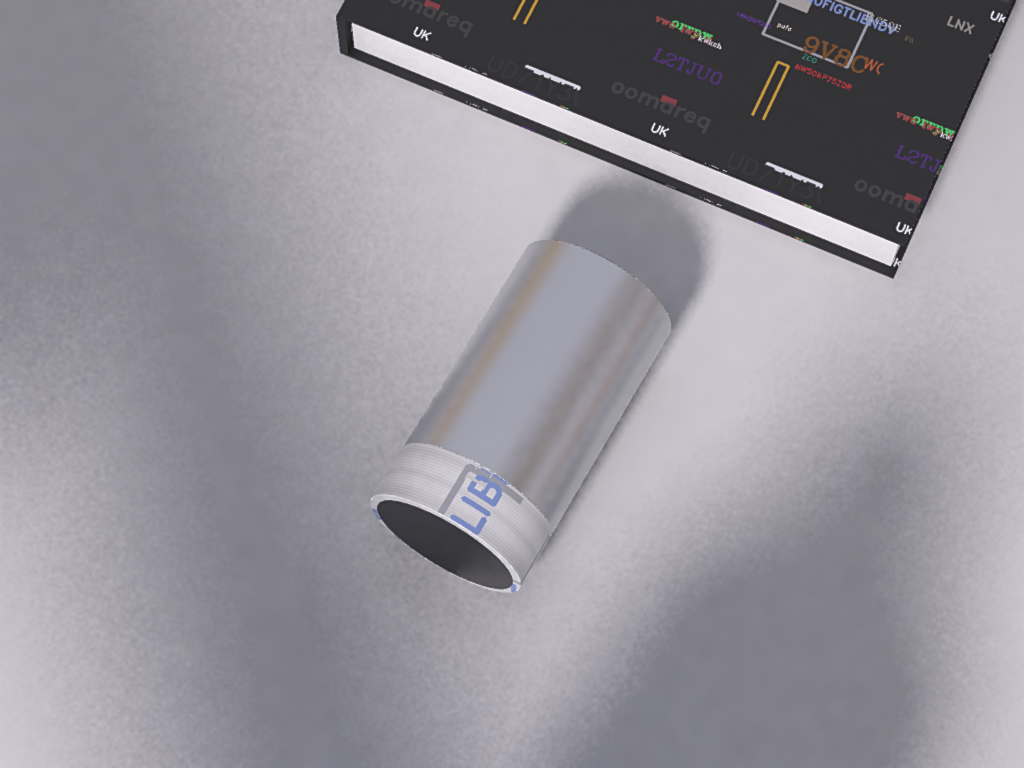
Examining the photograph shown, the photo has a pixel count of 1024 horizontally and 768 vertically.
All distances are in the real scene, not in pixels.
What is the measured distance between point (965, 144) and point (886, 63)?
0.027 metres

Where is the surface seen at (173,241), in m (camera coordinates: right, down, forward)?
(-0.070, -0.029, 0.534)

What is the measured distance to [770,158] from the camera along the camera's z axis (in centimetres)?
52.3

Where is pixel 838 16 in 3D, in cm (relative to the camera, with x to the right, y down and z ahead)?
(6.7, -7.6, 53.6)

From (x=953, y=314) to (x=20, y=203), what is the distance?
0.193 metres

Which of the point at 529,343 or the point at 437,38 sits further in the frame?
the point at 437,38

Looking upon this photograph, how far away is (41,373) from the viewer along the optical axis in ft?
1.715

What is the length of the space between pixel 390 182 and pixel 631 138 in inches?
2.01

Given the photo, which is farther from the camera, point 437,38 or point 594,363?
point 437,38

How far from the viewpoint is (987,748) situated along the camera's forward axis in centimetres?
49.4

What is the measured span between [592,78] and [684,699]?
128 millimetres

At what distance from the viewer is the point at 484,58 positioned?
53.2cm

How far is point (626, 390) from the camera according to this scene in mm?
499

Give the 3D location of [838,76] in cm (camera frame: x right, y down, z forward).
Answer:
(6.7, -6.3, 53.0)

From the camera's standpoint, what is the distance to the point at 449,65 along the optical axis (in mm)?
538

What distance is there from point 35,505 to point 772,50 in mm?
175

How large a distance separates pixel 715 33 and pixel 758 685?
13.5 centimetres

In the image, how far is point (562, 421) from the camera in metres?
0.487

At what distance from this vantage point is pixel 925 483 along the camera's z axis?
1.688 ft

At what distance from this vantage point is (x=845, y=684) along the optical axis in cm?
49.9
